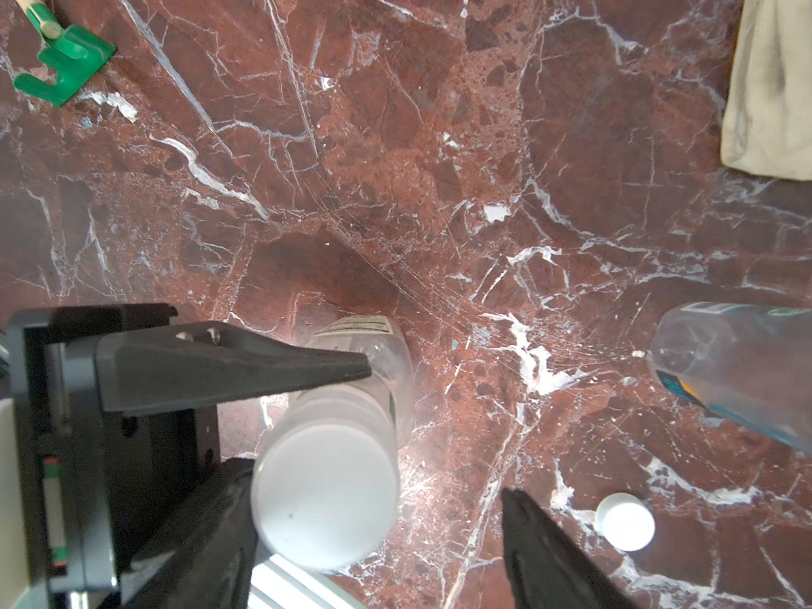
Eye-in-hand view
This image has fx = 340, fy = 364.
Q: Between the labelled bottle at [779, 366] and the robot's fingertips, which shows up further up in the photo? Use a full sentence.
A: In the photo, the labelled bottle at [779, 366] appears further up.
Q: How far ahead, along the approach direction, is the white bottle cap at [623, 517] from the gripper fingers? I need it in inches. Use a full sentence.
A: Depth-wise, along the approach, the white bottle cap at [623, 517] lies in front of the fingers by 4.6 in.
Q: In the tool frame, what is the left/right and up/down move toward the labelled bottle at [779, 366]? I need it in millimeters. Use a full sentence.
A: In gripper coordinates, pointing the fingers straight at the labelled bottle at [779, 366] calls for a shift of 215 mm to the right and 21 mm down.
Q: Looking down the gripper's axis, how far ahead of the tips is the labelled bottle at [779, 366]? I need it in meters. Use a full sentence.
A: Counting only the direction the gripper points, the labelled bottle at [779, 366] is ahead of the jaw tips by 0.091 m.
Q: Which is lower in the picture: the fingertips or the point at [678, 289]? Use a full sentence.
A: The fingertips are lower in the picture.
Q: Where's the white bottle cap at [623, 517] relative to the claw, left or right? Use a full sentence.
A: Measured against the claw, the white bottle cap at [623, 517] lies right.
